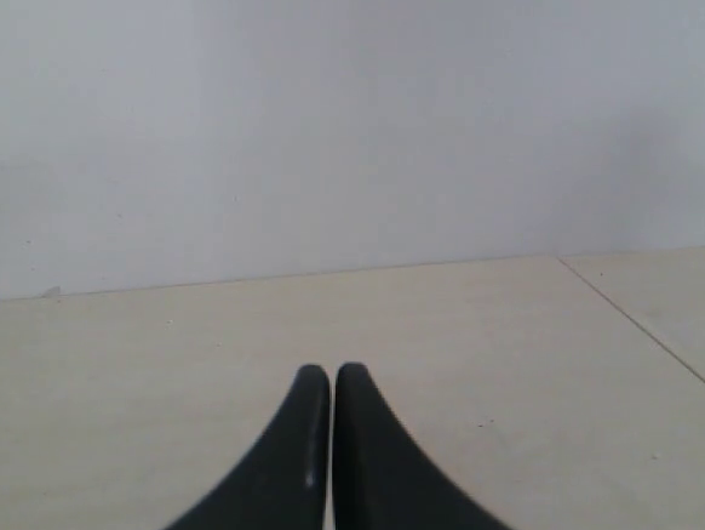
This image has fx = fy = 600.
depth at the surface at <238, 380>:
0.51 metres
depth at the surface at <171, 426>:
0.46 metres
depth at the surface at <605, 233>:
0.72 metres
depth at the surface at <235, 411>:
0.47 metres
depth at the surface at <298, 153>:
0.63 metres
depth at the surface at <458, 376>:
0.51 metres
